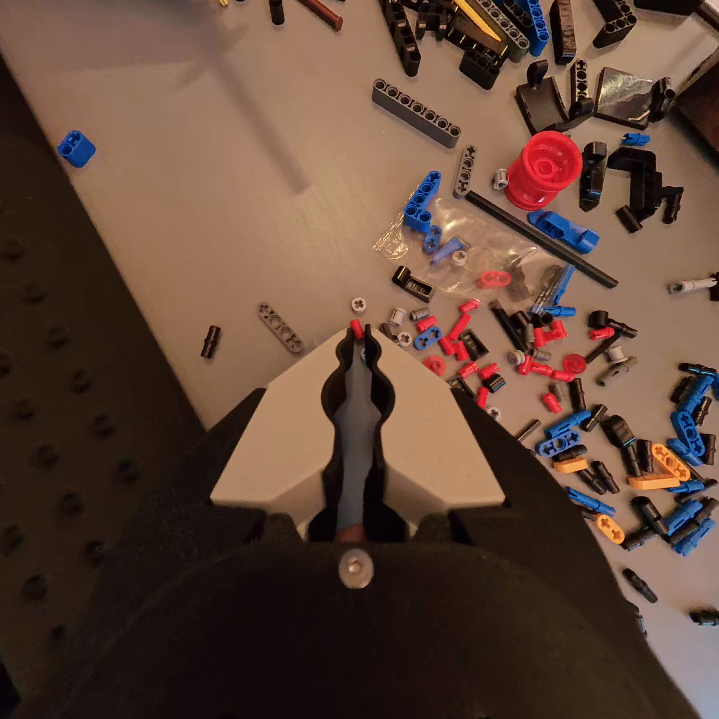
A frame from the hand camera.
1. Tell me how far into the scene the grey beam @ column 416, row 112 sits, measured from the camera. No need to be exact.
~6 in
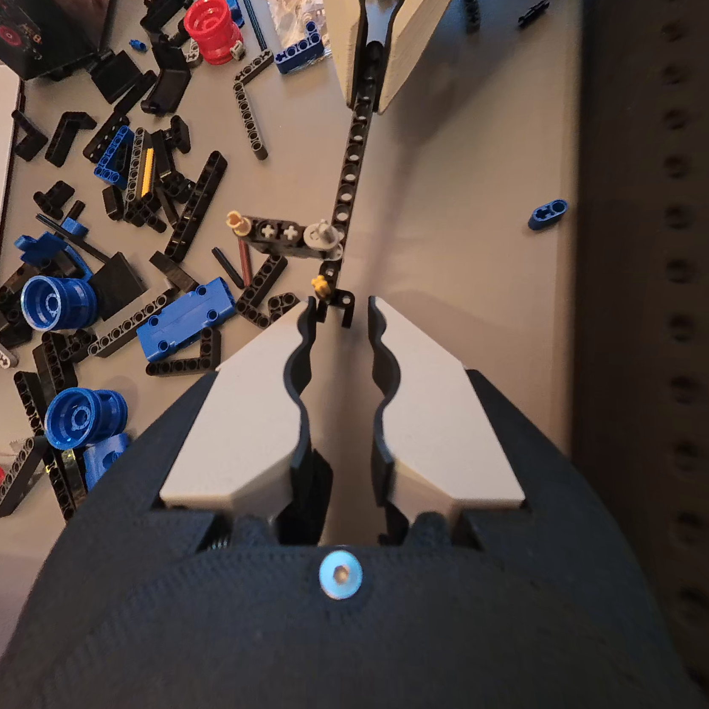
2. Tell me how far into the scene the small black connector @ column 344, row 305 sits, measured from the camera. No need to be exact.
~6 in
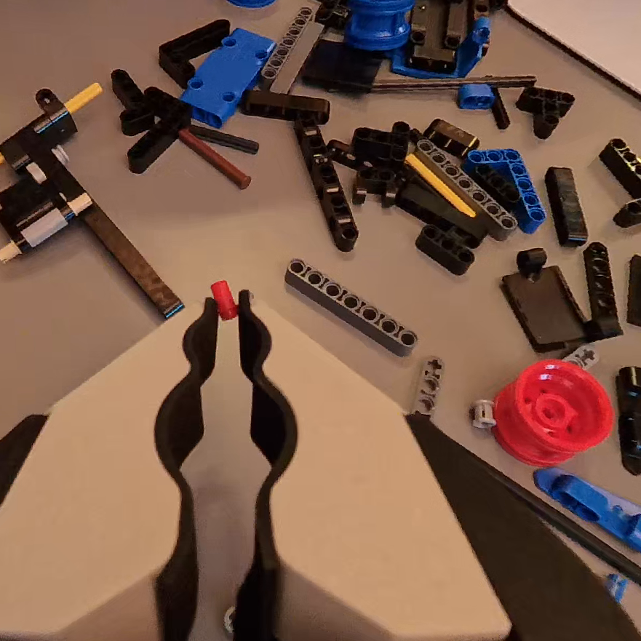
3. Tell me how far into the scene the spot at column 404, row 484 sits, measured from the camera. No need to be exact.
~3 in
